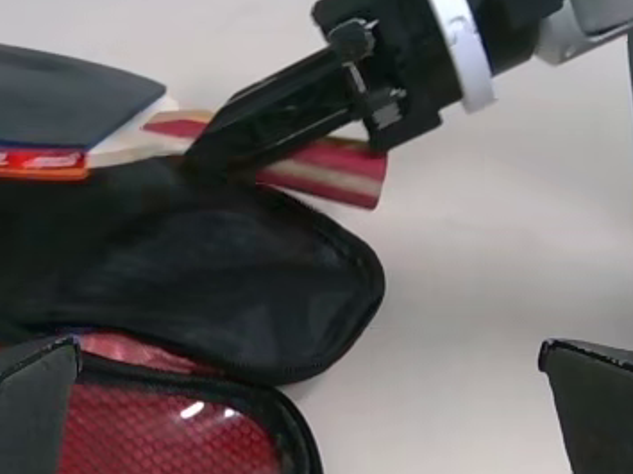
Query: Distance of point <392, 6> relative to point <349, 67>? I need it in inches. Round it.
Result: 1 inch
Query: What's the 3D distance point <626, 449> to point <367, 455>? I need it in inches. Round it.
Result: 6 inches
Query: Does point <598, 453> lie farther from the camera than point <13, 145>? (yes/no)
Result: no
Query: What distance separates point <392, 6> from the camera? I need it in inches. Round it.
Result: 10 inches
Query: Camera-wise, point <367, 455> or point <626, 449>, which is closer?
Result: point <626, 449>
